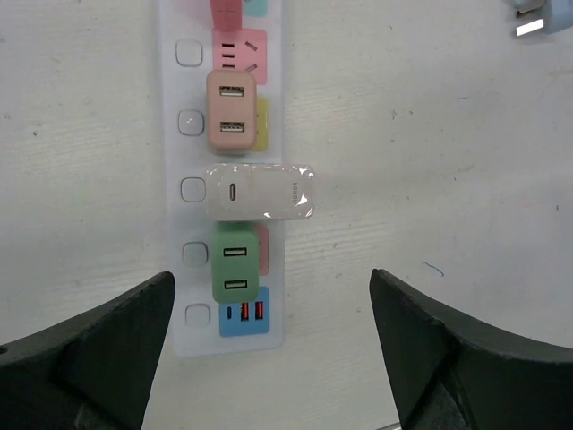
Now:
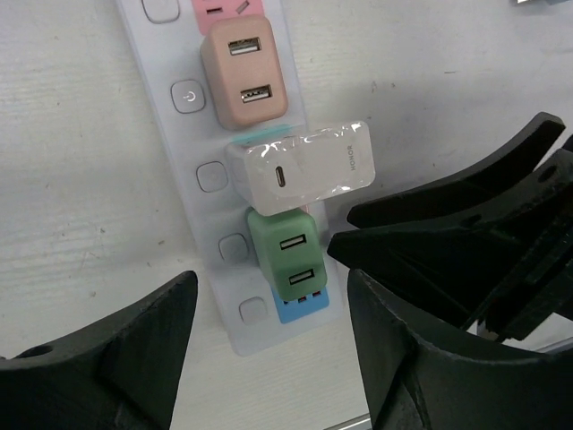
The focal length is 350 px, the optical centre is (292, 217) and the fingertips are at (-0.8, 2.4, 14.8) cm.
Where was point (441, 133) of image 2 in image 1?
[459, 151]
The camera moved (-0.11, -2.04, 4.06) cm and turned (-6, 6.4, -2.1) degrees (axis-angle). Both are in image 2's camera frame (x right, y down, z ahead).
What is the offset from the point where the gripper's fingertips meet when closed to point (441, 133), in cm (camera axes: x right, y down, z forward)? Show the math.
Match in image 1: (459, 151)
Lens distortion: small
With the camera's turn undone = (459, 151) rotated by (6, -6.4, 2.1) degrees = (419, 122)
Disparity in x = 419 - 441 = -22 px
Pixels from centre = 419 - 292 = 127 px
Depth = (focal length * move right - pixels from centre * move ahead) / disparity = (350 * (-0.11) - 127 * 4.06) / (-22) = (-38.5 - 515.62) / (-22) = -554.12 / (-22) = 25.2 cm
Right of the camera ~ 10.9 cm
Down from the camera ~ -6.1 cm
Offset = (right, down, depth) - fingertips = (10.9, -6.1, 25.2) - (-0.8, 2.4, 14.8) = (11.7, -8.5, 10.4) cm
Between the fingers? no
